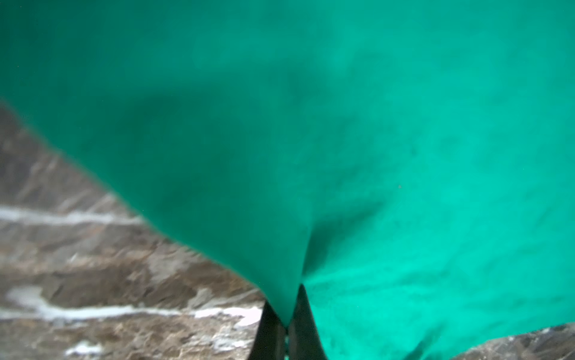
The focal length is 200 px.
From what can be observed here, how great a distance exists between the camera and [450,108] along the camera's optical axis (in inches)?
2.78

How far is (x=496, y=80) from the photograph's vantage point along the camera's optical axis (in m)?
0.069

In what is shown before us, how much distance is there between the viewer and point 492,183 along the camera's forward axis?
0.284 ft

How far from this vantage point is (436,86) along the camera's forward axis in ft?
0.221

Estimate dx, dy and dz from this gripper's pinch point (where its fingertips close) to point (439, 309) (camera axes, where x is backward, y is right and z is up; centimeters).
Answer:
(-2.2, 9.0, -2.0)

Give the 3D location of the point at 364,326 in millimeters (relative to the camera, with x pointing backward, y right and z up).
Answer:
(-113, 44, -77)

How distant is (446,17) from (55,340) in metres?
0.182

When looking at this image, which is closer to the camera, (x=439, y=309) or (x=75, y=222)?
(x=75, y=222)

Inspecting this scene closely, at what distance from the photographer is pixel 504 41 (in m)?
0.065

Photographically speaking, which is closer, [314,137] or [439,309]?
[314,137]

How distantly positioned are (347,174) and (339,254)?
36 mm

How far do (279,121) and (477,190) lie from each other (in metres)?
0.090

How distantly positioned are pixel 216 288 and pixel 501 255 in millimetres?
148

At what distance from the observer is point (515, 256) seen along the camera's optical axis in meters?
0.110

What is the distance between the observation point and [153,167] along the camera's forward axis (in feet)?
0.219

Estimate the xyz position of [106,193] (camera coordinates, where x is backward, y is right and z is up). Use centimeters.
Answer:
(-6.8, -6.0, -0.4)

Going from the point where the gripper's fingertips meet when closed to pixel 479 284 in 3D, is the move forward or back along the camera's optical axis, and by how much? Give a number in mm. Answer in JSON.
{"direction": "forward", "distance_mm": 19}

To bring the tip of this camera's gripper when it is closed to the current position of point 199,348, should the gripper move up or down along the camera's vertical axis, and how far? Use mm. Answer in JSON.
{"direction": "down", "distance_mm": 29}

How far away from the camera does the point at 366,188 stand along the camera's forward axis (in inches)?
3.12

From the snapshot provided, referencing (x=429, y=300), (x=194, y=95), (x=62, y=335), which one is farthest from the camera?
(x=429, y=300)

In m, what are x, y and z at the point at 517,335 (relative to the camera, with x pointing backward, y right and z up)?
(-0.166, 0.193, -0.121)

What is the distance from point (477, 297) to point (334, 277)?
0.096 metres

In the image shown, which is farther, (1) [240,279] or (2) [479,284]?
(2) [479,284]

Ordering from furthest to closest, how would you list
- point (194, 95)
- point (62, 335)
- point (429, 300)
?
point (429, 300), point (62, 335), point (194, 95)

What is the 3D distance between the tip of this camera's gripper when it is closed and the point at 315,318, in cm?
2.4

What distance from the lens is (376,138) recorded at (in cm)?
7.1

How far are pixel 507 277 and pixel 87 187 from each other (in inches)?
8.17
